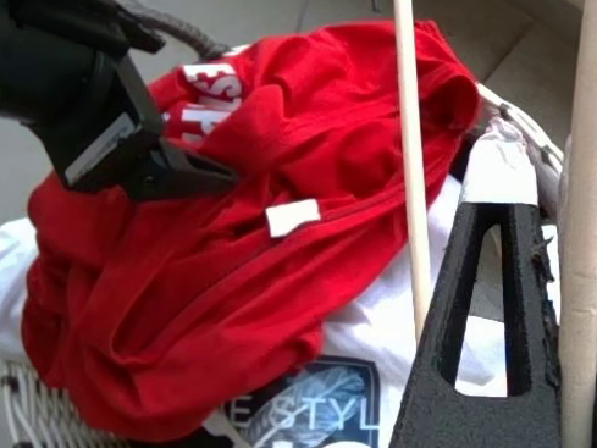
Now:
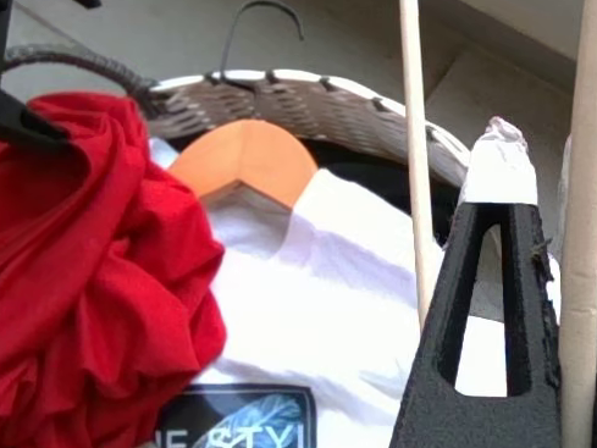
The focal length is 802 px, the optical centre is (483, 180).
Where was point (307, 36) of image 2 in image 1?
[370, 9]
